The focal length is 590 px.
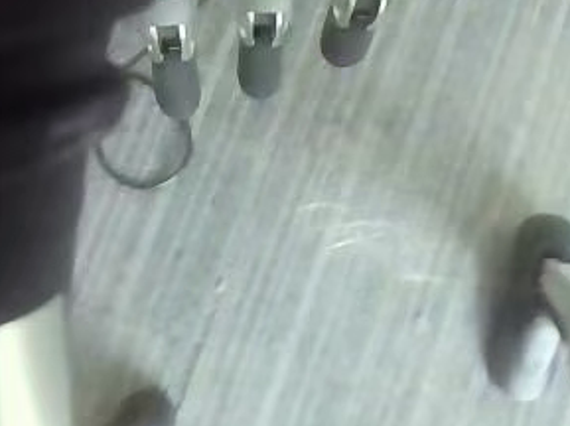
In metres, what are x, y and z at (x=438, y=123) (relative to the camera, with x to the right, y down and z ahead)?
(0.167, -0.099, 0.691)

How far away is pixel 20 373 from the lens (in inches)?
3.14

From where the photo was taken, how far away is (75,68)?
5.8 centimetres

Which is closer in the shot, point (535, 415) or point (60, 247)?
point (60, 247)

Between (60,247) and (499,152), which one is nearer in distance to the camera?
(60,247)

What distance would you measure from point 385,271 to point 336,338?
8.9cm

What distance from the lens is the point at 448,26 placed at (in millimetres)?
706

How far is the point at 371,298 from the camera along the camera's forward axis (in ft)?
2.090

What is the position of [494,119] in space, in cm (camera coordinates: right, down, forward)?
(23.1, -10.5, 70.9)

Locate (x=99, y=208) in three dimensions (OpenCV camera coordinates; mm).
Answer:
(-186, -5, 578)

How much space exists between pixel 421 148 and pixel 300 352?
0.852 feet

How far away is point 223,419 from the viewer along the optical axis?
58.7cm

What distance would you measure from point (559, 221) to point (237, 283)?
35.6 centimetres

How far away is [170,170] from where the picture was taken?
60.5 centimetres

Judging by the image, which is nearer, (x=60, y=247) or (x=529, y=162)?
(x=60, y=247)

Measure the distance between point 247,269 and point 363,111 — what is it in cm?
21.8

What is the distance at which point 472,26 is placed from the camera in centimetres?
71.3

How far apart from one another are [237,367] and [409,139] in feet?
1.019

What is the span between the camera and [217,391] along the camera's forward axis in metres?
0.587

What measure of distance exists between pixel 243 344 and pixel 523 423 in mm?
311

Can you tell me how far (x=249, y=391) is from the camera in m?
0.595
